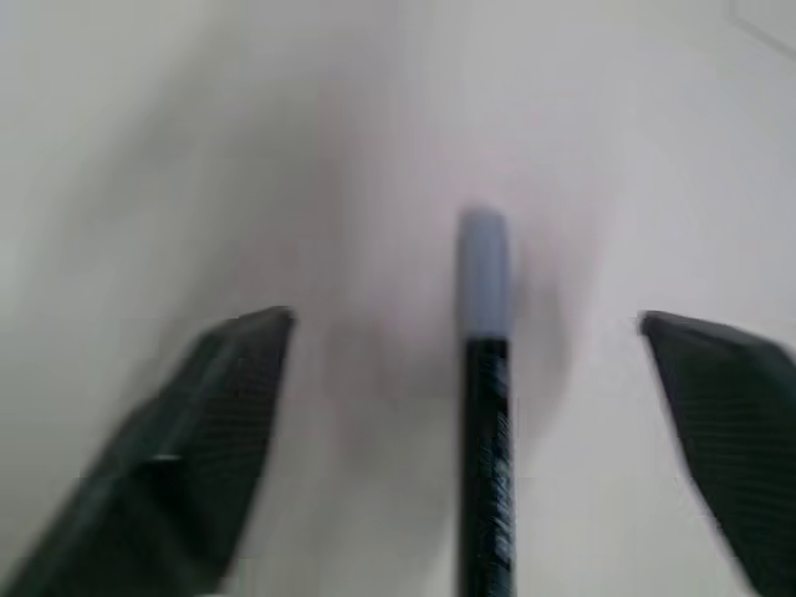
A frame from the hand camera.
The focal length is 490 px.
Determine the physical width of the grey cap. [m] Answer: 0.013
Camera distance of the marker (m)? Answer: 0.101
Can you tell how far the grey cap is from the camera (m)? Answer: 0.120
